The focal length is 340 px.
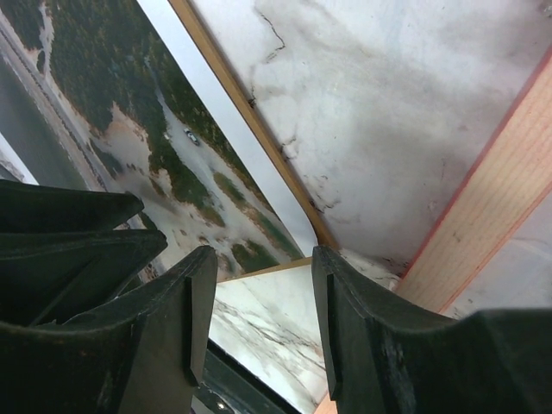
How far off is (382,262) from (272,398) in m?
0.20

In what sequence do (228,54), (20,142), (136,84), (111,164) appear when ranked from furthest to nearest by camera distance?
(20,142) → (111,164) → (136,84) → (228,54)

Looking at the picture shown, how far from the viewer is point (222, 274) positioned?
0.21 meters

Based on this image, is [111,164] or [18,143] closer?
[111,164]

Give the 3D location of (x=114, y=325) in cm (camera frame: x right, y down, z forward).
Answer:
(-3.1, 2.2, 6.3)

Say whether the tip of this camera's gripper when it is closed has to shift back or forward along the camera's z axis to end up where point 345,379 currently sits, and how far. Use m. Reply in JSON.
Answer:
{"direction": "back", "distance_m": 0.066}

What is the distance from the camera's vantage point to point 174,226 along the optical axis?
0.22 metres

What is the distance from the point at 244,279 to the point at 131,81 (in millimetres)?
130

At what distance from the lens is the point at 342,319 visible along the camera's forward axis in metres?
0.09

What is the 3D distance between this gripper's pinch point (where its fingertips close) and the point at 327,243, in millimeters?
29

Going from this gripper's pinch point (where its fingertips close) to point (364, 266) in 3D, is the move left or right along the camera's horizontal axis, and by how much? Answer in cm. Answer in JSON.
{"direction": "right", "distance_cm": 4.5}

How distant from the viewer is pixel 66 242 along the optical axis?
0.16m

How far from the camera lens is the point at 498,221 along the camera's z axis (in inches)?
3.59

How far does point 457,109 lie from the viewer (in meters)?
0.10

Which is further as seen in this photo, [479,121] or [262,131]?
[262,131]

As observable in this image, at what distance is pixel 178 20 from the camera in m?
0.14

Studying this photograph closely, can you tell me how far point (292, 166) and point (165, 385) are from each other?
0.317 ft

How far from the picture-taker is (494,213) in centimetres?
9.1

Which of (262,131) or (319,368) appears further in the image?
(319,368)

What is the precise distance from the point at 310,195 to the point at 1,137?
1.199ft

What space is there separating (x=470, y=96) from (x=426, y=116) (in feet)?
0.04

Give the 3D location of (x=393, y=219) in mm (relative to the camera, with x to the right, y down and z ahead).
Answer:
(45, 4, 133)

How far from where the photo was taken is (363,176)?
0.13 meters

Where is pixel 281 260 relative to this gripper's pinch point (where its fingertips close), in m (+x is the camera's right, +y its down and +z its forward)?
(0.008, 0.007, 0.026)

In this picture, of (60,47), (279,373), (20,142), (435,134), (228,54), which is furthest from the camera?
(20,142)

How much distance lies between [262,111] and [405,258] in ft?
0.28

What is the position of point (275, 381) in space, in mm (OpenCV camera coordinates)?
(-2, 134, 262)
